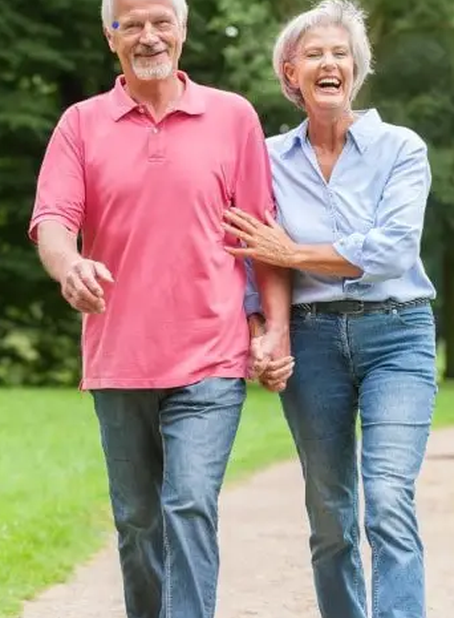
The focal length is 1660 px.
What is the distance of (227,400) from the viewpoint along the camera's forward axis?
4.64 m

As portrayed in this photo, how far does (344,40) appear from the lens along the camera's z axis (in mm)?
4758

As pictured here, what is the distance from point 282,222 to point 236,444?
1093 centimetres

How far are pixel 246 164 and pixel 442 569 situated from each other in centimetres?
410

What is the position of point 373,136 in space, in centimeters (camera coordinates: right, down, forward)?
(42, -50, 480)

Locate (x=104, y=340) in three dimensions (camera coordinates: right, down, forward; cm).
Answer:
(-35, 9, 469)

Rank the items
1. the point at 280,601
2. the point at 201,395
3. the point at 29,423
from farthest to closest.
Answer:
the point at 29,423, the point at 280,601, the point at 201,395

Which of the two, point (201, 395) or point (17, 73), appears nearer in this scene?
point (201, 395)

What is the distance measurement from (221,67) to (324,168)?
22887mm

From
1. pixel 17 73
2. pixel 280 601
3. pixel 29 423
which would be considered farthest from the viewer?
pixel 17 73

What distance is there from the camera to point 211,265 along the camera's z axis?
4.64 m

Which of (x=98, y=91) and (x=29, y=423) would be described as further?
(x=98, y=91)

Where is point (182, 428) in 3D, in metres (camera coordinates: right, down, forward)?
(-0.12, 0.33, 4.58)

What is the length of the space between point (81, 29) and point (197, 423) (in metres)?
23.2

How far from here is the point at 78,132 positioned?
470 centimetres

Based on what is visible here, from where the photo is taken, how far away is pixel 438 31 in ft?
93.8

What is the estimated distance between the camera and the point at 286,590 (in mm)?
7519

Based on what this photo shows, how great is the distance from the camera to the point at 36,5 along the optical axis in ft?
89.0

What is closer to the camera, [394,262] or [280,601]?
[394,262]

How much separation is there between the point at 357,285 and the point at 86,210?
80 centimetres

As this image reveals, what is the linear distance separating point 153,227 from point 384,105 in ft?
77.1

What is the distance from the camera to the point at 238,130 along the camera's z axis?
4.72 metres

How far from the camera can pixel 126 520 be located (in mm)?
4858
